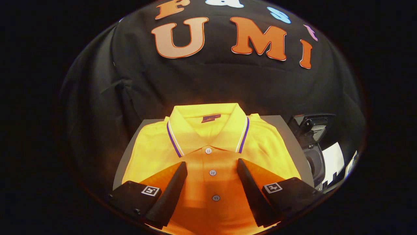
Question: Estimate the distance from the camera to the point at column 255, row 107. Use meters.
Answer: 0.758m

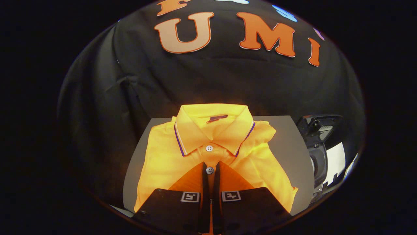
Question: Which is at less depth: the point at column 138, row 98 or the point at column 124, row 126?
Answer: the point at column 124, row 126

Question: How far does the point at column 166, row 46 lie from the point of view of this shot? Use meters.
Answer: 0.407m

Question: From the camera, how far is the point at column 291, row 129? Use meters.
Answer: 0.219m

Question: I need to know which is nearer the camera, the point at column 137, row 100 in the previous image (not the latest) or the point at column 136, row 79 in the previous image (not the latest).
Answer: the point at column 136, row 79 in the previous image (not the latest)

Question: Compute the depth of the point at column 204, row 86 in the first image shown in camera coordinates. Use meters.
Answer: 0.633m

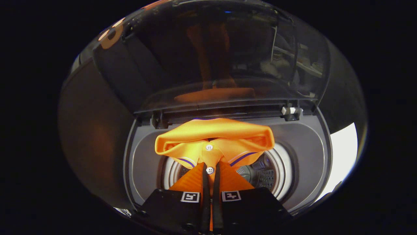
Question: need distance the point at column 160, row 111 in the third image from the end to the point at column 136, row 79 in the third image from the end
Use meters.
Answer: 0.346m

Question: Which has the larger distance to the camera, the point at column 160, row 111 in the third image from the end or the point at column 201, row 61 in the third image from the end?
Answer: the point at column 160, row 111 in the third image from the end

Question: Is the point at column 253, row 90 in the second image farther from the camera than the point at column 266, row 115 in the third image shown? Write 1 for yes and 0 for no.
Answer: 1

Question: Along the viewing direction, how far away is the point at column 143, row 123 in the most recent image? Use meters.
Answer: 0.181m

